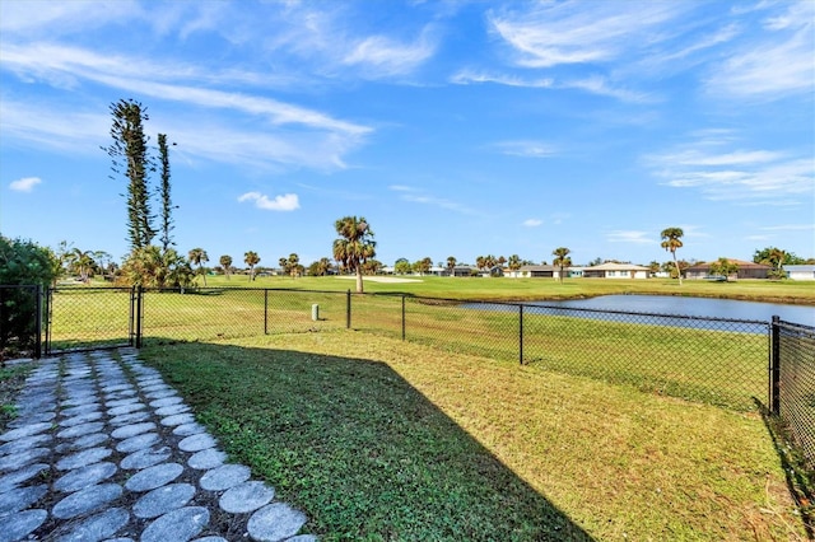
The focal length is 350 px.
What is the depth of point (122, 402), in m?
3.896
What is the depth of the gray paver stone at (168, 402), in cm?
392.4
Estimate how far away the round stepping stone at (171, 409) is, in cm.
365.2
